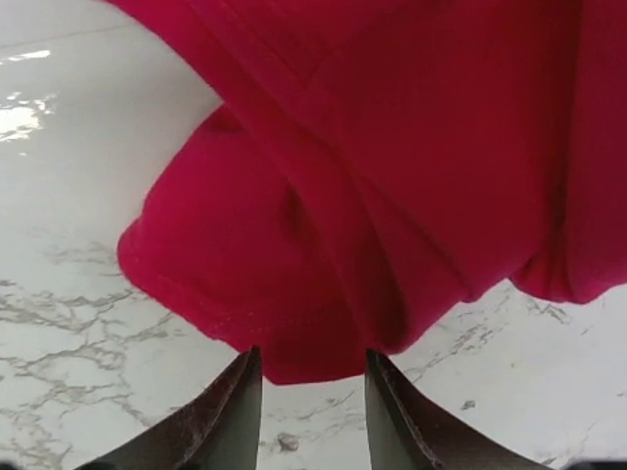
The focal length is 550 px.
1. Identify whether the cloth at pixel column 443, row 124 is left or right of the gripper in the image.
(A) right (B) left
A
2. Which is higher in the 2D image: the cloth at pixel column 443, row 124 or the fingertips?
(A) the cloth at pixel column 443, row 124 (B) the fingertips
A
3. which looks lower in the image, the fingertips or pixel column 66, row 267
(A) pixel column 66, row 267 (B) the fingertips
B
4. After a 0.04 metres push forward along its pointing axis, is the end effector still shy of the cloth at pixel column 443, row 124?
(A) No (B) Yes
A
